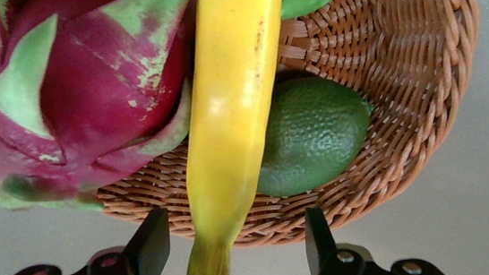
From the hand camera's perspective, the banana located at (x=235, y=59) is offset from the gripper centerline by 7.7 cm up.
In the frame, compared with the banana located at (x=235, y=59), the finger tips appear lower.
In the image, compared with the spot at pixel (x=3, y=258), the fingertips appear higher.
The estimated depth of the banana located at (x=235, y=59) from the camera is 15.3 cm.
